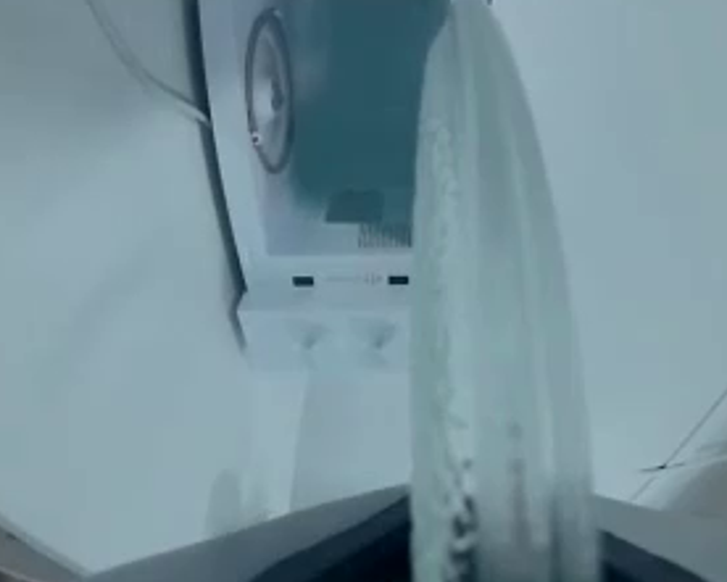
Operator: Between point <649, 422> and point <641, 85>, which is nearer the lens?
A: point <649, 422>
B: point <641, 85>
Robot: B
Operator: If I'm looking through this camera, how far away is point <567, 119>?
A: 30 cm
B: 58 cm
C: 112 cm
Robot: B
Operator: is point <649, 240> behind point <599, 109> depth-wise
A: No
B: Yes
Robot: B
Operator: So how far away from us is point <691, 362> in this picture?
A: 58 cm
B: 36 cm
C: 93 cm
Robot: C
